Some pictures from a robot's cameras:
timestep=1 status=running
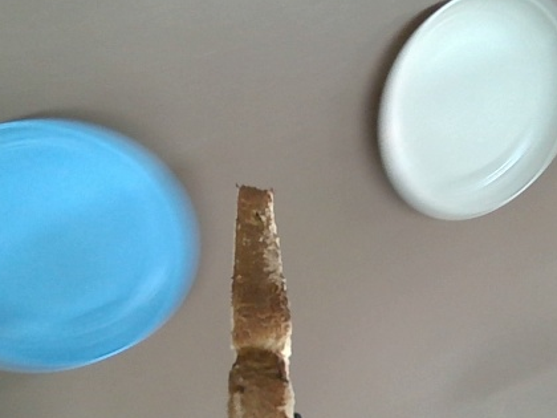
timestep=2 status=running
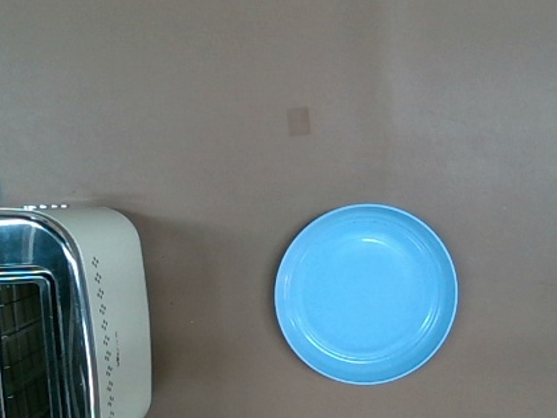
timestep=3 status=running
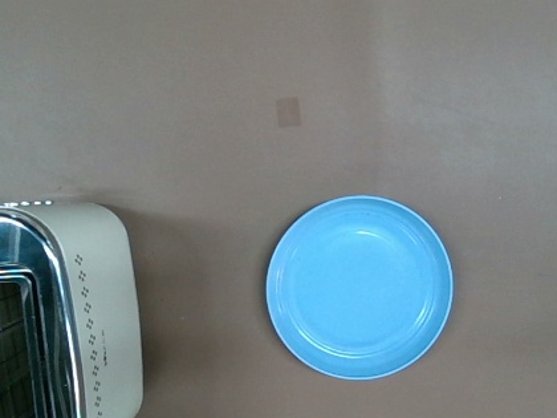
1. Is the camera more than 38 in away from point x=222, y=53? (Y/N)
N
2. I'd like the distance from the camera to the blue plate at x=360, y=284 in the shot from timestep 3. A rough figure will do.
The depth is 22 in.
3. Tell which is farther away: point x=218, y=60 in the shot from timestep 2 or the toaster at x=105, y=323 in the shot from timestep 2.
Point x=218, y=60 in the shot from timestep 2 is deeper.
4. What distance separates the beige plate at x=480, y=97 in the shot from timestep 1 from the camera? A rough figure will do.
Looks like 18 in.
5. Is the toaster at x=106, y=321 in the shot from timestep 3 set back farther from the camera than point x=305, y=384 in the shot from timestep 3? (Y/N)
N
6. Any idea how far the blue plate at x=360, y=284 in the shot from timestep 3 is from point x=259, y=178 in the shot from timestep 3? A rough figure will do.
Close to 6 in.
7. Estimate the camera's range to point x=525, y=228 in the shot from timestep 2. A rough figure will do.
Point x=525, y=228 in the shot from timestep 2 sits about 22 in away.
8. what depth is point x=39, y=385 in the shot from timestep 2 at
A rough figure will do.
That's 18 in.
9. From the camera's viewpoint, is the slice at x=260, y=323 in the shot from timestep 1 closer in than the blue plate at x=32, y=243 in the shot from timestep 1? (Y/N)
Y
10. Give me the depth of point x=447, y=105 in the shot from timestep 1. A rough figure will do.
It's about 18 in away.
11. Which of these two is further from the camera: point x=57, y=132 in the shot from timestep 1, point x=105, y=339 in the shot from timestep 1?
Point x=105, y=339 in the shot from timestep 1 is further.
